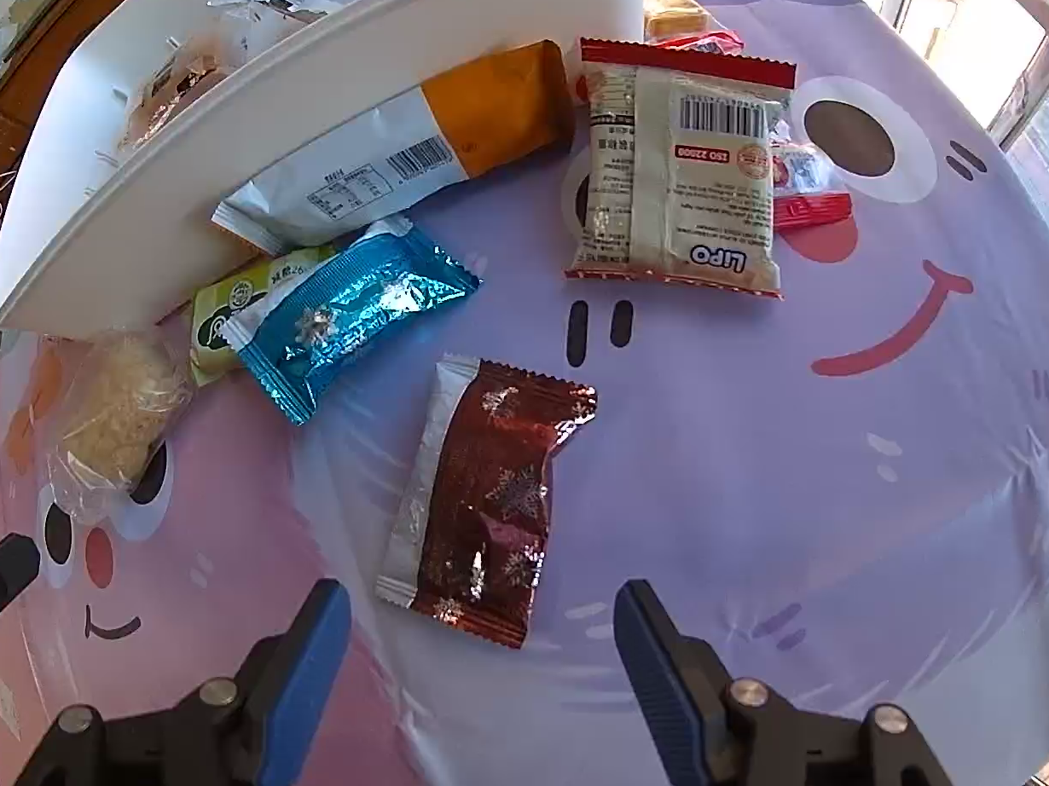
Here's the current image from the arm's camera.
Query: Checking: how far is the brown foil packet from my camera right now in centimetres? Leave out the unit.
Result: 14.8
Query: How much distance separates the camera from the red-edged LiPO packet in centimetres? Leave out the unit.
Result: 13.0
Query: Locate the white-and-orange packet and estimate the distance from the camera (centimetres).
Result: 412,156, 14.8 centimeters
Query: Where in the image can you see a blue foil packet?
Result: 352,318
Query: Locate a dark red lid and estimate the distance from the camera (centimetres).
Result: No dark red lid in this image
